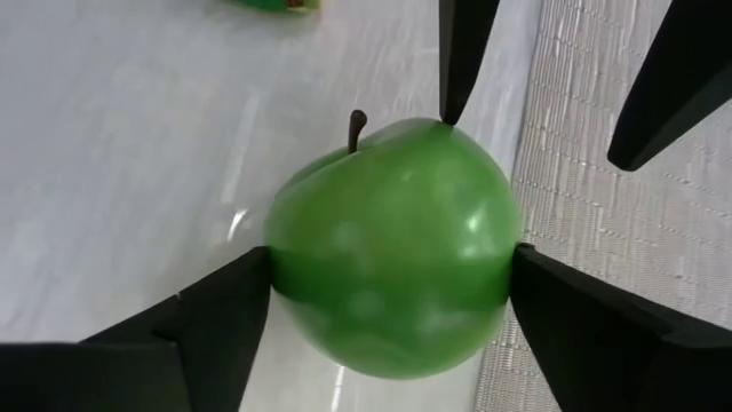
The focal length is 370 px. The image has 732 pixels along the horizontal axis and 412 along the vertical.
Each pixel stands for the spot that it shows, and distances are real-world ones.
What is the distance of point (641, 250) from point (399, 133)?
0.574 feet

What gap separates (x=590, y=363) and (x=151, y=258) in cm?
14.7

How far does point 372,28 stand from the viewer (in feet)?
0.59

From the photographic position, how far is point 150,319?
64mm

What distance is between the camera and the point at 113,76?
149 millimetres

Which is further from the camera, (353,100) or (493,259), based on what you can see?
(353,100)

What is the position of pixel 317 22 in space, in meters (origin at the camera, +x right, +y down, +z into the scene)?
(-0.021, -0.084, 0.173)

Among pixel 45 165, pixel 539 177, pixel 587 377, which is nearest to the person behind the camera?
pixel 587 377

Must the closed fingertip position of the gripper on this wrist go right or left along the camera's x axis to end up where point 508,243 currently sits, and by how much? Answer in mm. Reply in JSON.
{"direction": "right", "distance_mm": 28}

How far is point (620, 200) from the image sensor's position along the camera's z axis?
200 millimetres

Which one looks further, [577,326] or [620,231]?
[620,231]

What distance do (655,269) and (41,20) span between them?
31.2 centimetres

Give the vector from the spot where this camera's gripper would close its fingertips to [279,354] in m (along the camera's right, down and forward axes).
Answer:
(-0.044, 0.043, 0.041)

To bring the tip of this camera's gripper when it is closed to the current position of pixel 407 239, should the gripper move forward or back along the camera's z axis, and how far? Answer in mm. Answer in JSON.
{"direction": "back", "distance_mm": 21}

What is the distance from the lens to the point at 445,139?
0.10 meters

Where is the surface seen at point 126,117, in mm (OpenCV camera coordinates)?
(-96, -34, 149)

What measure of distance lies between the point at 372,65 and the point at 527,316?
13.1 centimetres

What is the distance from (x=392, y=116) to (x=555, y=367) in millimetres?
124

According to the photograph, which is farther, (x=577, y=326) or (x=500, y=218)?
(x=500, y=218)

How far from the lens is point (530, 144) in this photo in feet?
0.63

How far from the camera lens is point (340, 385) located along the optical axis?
6.07 inches

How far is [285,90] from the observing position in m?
0.17

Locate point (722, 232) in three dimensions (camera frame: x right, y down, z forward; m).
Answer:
(0.210, 0.018, 0.214)

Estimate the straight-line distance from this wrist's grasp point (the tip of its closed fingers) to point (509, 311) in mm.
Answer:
95

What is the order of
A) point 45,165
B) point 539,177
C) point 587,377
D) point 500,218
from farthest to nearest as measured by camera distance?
point 539,177 > point 45,165 > point 500,218 > point 587,377

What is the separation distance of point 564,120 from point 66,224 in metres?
0.23

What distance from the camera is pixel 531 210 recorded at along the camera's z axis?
0.19m
